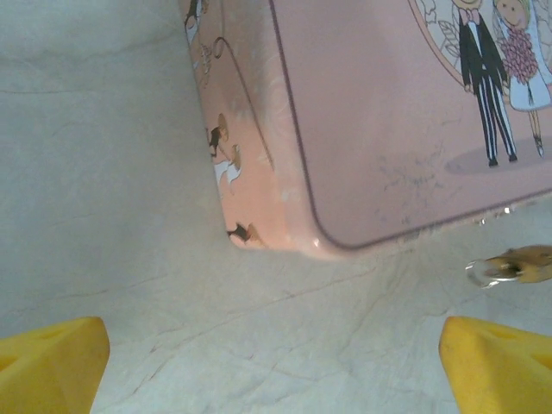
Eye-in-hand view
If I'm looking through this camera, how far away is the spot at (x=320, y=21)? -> around 4.2 inches
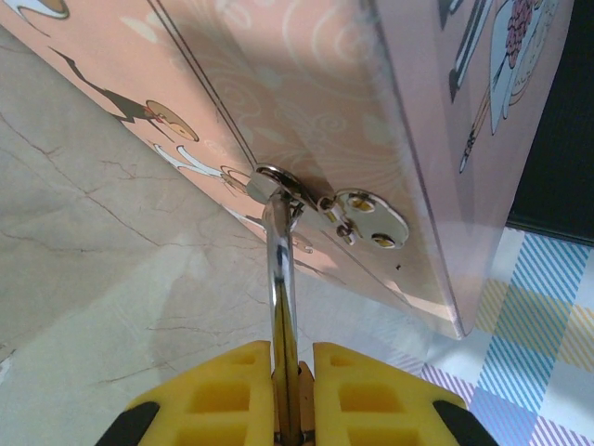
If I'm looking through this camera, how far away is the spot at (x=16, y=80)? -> around 3.3 inches
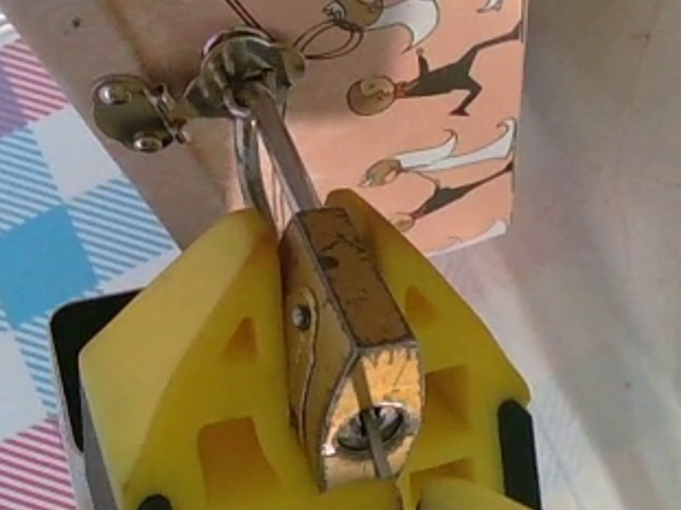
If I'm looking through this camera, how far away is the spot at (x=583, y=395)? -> around 15.4 inches
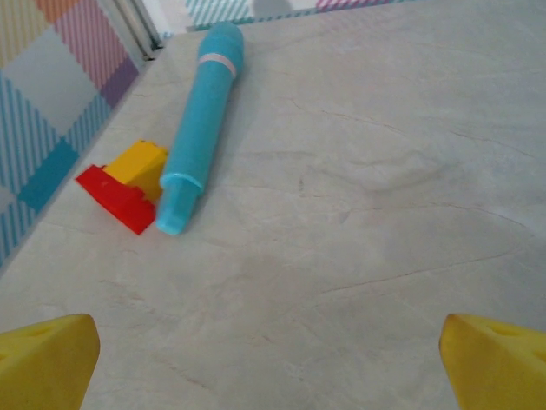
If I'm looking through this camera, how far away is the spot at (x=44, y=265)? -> around 10.0 inches
